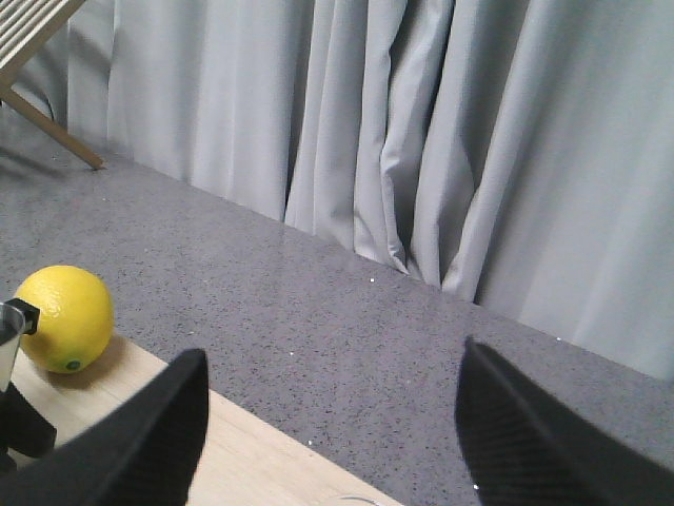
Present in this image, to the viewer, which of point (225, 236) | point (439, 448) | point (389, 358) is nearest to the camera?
point (439, 448)

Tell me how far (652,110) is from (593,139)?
2.31 inches

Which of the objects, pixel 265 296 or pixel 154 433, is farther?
pixel 265 296

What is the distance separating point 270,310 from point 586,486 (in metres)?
0.473

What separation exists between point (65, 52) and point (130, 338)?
2.145ft

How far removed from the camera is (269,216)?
746 millimetres

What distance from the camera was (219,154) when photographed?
30.61 inches

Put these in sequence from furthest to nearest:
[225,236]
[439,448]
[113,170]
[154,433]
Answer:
[113,170] > [225,236] > [439,448] > [154,433]

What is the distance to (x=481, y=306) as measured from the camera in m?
0.626

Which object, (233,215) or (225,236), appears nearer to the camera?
(225,236)

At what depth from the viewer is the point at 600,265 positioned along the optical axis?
1.754 feet

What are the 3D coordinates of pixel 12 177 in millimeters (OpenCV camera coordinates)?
(-459, -90, 727)

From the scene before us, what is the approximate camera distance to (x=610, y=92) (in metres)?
0.507

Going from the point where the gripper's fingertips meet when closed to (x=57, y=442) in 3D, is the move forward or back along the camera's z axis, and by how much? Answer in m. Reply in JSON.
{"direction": "forward", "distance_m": 0.202}

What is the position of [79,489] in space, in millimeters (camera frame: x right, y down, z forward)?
(-33, 31, 65)

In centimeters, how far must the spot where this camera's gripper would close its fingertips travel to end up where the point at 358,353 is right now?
37.4

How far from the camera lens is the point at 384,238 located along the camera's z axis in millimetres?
645

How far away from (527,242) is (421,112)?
19.0 cm

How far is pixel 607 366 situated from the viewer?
0.531 meters

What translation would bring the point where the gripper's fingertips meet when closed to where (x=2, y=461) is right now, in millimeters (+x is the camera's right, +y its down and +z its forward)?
(-178, 83, 154)

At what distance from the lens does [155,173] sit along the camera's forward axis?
834 mm

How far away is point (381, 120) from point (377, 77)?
4.7cm

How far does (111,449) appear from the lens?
0.244 feet

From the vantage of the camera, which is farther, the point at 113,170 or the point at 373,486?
the point at 113,170

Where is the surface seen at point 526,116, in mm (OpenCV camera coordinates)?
(186, -126, 522)

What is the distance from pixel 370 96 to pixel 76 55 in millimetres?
561

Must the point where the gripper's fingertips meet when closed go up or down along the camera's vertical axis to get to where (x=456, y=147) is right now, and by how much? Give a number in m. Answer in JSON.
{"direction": "up", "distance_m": 0.133}
